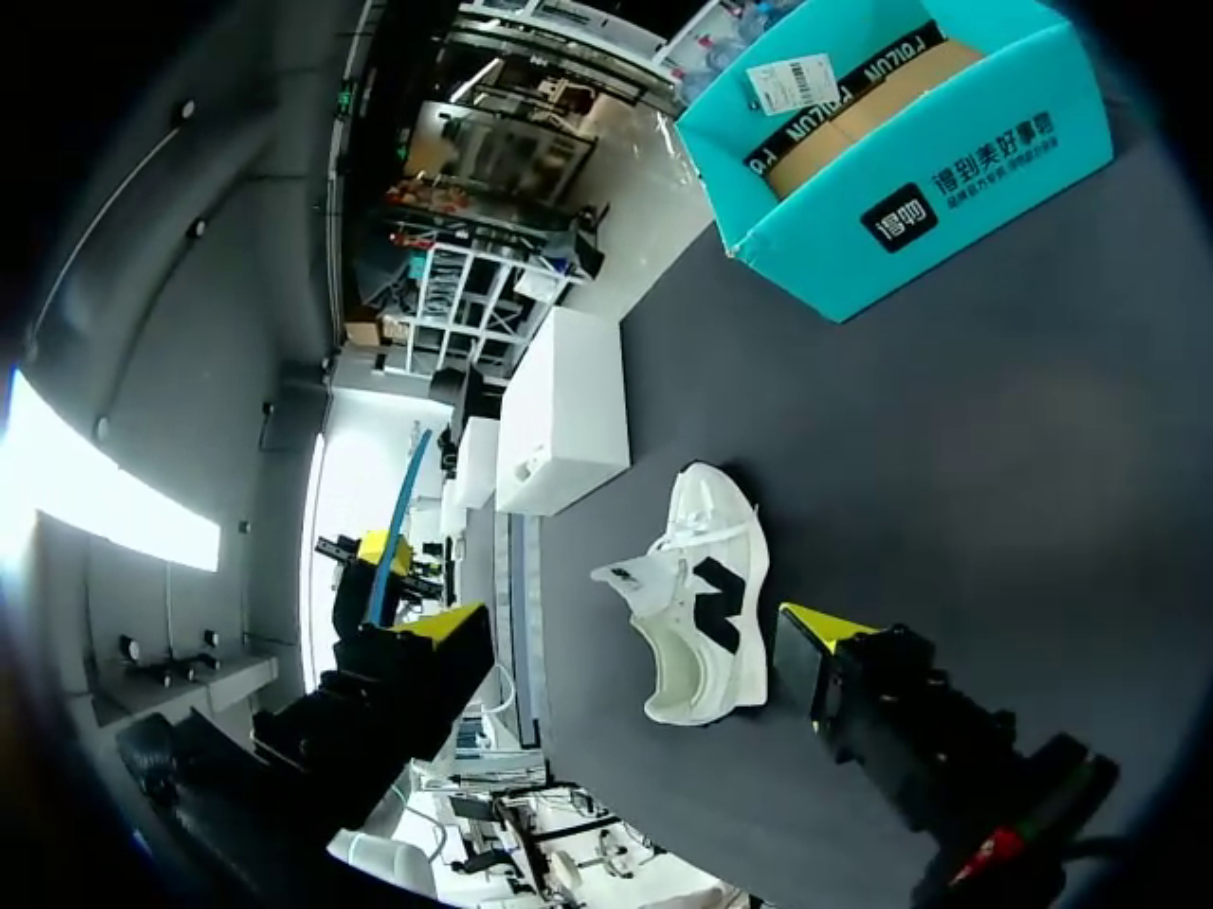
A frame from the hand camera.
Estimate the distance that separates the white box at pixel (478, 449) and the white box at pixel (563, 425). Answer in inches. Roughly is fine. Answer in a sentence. Measured in 3D, the distance from the white box at pixel (478, 449) to the white box at pixel (563, 425) is 44in.
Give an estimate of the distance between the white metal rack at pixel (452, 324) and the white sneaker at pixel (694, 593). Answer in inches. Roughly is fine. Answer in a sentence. The white metal rack at pixel (452, 324) and the white sneaker at pixel (694, 593) are 164in apart.
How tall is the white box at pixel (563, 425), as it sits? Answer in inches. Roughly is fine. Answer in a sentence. The white box at pixel (563, 425) rises 6in from the table.
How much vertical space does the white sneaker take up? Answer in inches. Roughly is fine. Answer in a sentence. In this pose, the height of the white sneaker is 6in.
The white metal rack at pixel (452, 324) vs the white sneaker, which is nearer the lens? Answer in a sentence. Comparing the white metal rack at pixel (452, 324) and the white sneaker, the smaller distance from the camera belongs to the white sneaker.
